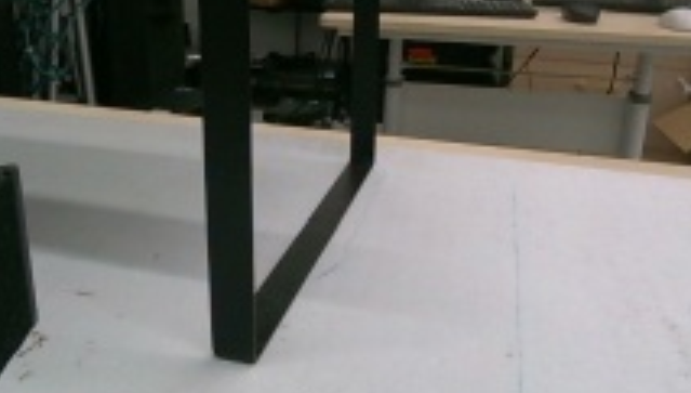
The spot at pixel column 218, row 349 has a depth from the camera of 0.23 metres.
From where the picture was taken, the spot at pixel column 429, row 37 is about 1.31 metres away.
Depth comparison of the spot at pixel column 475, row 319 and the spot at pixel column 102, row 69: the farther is the spot at pixel column 102, row 69.
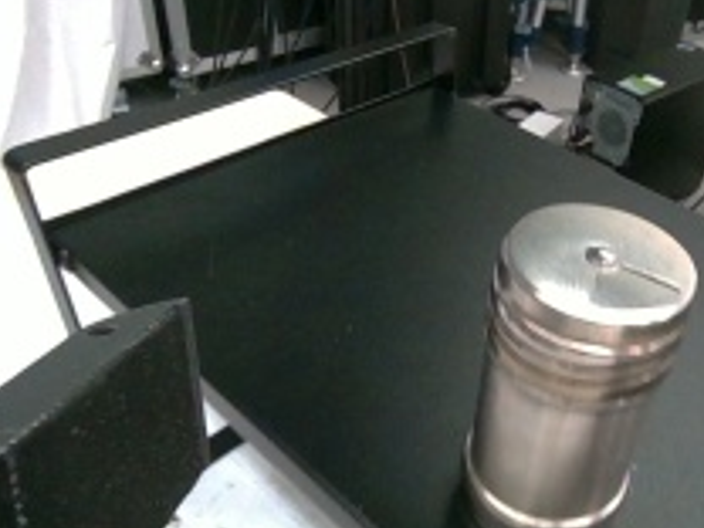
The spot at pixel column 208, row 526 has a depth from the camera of 0.36 metres.
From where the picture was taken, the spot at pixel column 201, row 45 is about 2.06 metres away.
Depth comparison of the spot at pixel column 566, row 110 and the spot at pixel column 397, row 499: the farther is the spot at pixel column 566, row 110.
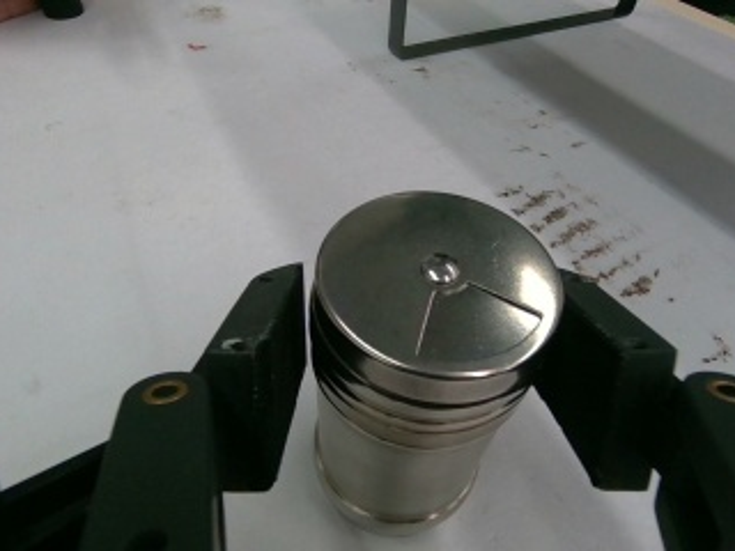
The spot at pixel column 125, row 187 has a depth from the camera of 0.21 metres.
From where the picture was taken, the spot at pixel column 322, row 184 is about 0.22 metres away.
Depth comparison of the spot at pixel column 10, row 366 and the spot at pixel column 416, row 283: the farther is the spot at pixel column 10, row 366.
